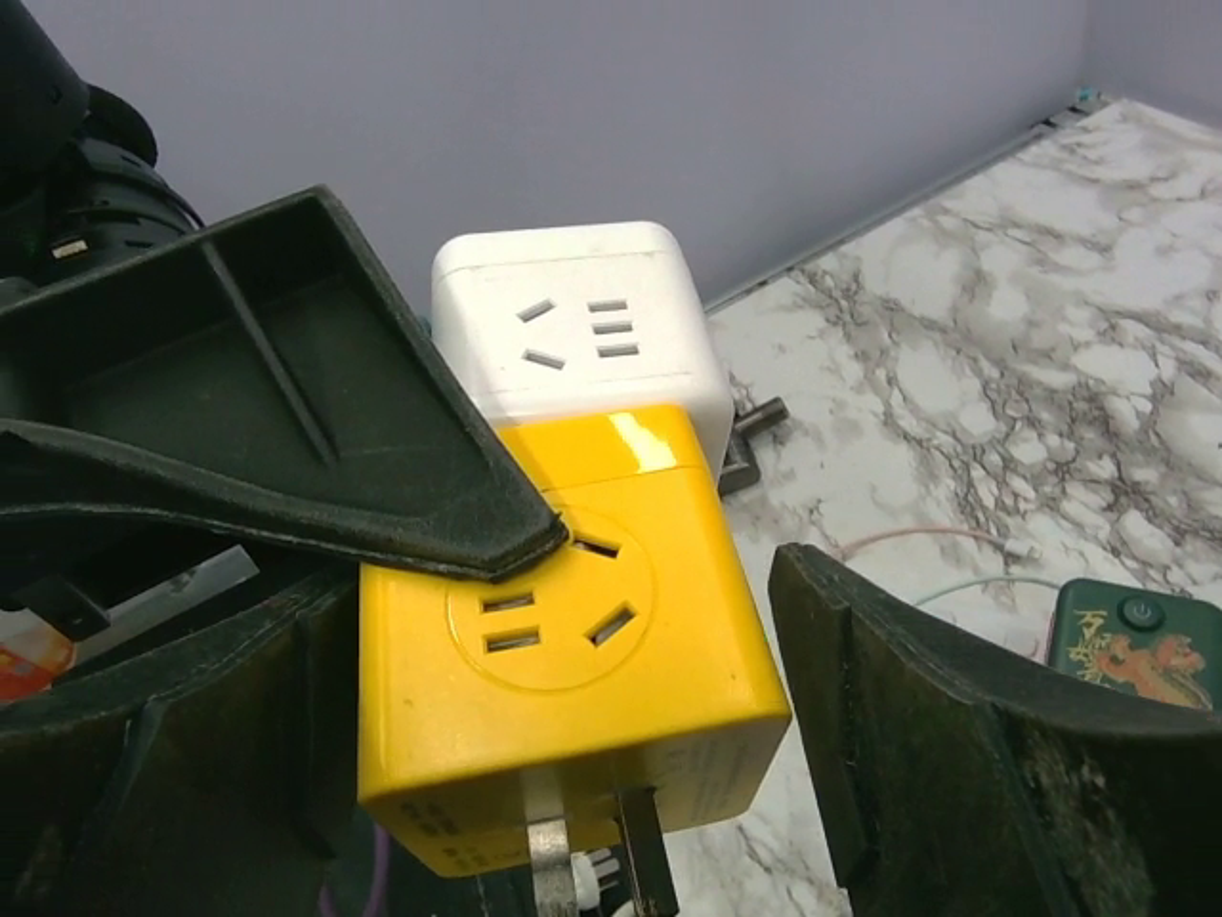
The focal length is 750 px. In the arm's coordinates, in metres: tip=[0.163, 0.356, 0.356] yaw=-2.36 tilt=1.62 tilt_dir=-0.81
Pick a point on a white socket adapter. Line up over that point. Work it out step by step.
White socket adapter: at (569, 319)
Spot straight below the gripper: (585, 561)
Offset right in the image ≈ 0.008 m (measured parallel to the ground, though from here the point appears left of the landing spot)
Offset up in the image ≈ 0.034 m
Image right, in the arm's axes = (cos(yaw), sin(yaw)) = (cos(-2.36), sin(-2.36)) = (-0.710, -0.704)
Image up, in the arm's axes = (-sin(yaw), cos(yaw)) = (0.704, -0.710)
Move = offset right × image right + offset up × image up = 0.008 × (-0.710, -0.704) + 0.034 × (0.704, -0.710) = (0.018, -0.030) m
Goal = tip + move = (0.163, 0.356) + (0.018, -0.030) = (0.181, 0.326) m
Length of the move = √(0.018² + (-0.030)²) = 0.035 m
Lined up already (within 0.02 m)? 0.035 ≥ 0.02, so no
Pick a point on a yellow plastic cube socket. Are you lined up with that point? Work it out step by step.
Yellow plastic cube socket: at (562, 686)
Spot straight below the gripper: (585, 561)
Offset right in the image ≈ 0.007 m (measured parallel to the ground, though from here the point appears left of the landing spot)
Offset up in the image ≈ -0.040 m
Image right, in the arm's axes = (cos(yaw), sin(yaw)) = (cos(-2.36), sin(-2.36)) = (-0.710, -0.704)
Image up, in the arm's axes = (-sin(yaw), cos(yaw)) = (0.704, -0.710)
Move = offset right × image right + offset up × image up = 0.007 × (-0.710, -0.704) + (-0.040) × (0.704, -0.710) = (-0.033, 0.023) m
Goal = tip + move = (0.163, 0.356) + (-0.033, 0.023) = (0.130, 0.379) m
Length of the move = √((-0.033)² + 0.023²) = 0.040 m
Lined up (within 0.02 m)? 0.040 ≥ 0.02, so no
